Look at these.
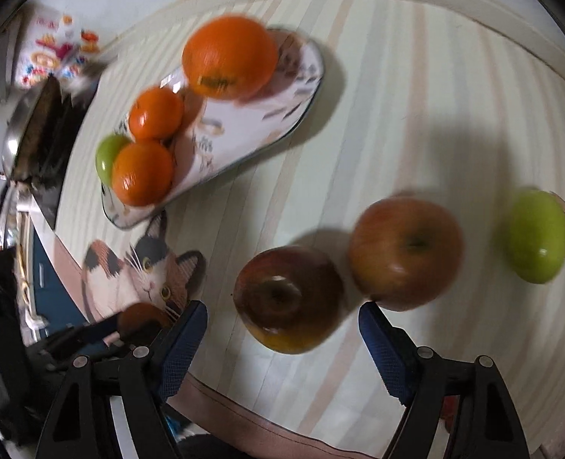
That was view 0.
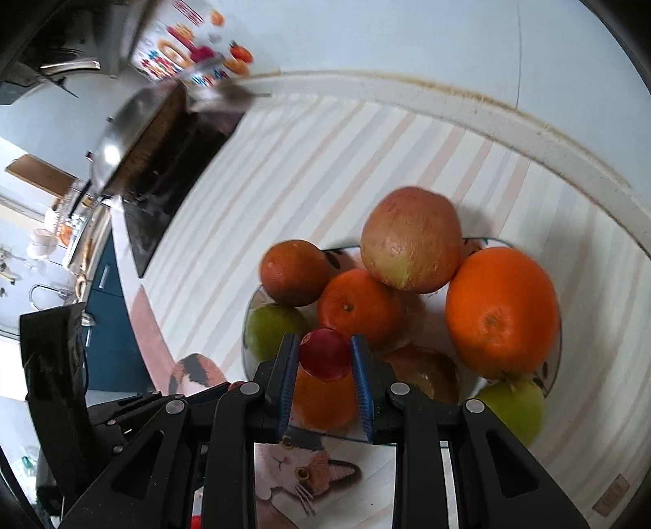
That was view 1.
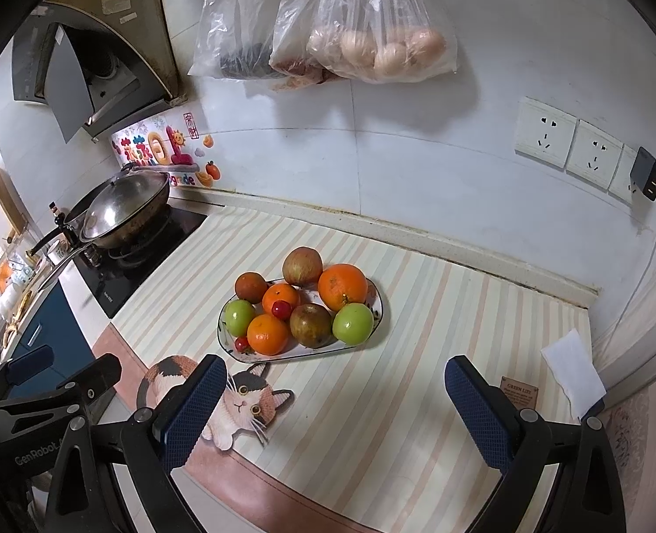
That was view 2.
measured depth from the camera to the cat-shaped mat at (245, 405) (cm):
35.5
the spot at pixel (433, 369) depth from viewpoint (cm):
36.2
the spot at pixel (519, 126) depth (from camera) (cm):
27.6
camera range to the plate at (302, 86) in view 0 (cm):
15.9
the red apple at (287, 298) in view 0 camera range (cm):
9.3
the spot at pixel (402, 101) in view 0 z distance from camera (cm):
14.8
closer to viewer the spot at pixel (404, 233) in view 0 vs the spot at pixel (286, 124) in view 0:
spot at pixel (404, 233) in view 0
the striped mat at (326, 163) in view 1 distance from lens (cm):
28.5
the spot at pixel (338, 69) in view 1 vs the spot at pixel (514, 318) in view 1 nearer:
spot at pixel (514, 318) in view 1
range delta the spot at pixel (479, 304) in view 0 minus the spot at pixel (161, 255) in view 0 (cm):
-9.6
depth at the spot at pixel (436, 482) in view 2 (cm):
24.4
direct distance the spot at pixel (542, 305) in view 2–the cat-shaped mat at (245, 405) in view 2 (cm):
56.0
